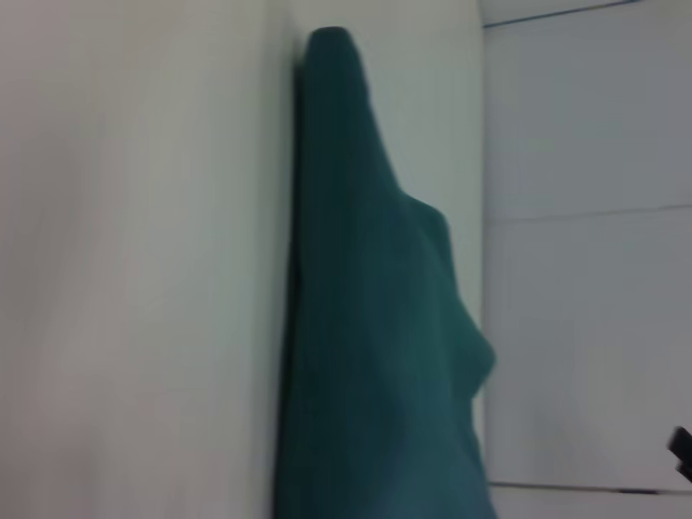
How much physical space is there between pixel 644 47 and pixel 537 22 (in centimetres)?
17.7

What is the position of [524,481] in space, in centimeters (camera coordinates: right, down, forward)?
(22.7, 26.6, 81.2)

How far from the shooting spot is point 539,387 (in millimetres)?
854

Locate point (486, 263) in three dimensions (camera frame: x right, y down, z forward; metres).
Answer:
(0.212, -0.001, 0.951)

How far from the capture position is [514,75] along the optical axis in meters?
1.073

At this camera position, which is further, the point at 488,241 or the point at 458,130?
the point at 488,241

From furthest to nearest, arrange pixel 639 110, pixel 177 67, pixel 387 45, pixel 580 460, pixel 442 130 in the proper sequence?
pixel 639 110, pixel 580 460, pixel 442 130, pixel 387 45, pixel 177 67

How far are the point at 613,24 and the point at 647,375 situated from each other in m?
0.558

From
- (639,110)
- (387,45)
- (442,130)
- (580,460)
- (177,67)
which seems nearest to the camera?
(177,67)

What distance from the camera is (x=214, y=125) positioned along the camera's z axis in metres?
0.228

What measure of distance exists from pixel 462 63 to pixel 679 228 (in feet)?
1.186

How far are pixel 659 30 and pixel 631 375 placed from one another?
1.754ft

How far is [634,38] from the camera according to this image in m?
1.012

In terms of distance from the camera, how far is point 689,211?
34.60 inches

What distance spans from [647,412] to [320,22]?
0.664 metres

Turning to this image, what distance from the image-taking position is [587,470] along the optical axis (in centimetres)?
79.2

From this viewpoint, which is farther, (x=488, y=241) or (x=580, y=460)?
(x=488, y=241)

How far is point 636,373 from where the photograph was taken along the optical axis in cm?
81.8

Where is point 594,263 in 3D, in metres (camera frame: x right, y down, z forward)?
(0.345, -0.001, 0.898)

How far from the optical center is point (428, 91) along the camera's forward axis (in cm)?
60.8

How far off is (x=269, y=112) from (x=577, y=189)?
30.54 inches

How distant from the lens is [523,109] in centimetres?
104.2

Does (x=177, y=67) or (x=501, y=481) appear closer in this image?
(x=177, y=67)
